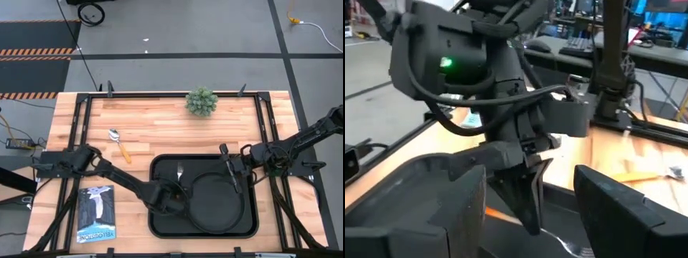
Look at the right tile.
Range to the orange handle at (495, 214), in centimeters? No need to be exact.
It's 34 cm away.
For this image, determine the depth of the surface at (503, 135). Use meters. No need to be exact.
Close to 0.23 m.
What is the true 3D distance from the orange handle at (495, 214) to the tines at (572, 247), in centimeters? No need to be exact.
Best guess: 11 cm.
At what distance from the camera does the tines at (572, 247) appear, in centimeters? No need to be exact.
Maybe 31 cm.
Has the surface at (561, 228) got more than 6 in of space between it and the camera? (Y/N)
Y.
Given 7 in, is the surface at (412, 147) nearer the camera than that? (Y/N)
N.
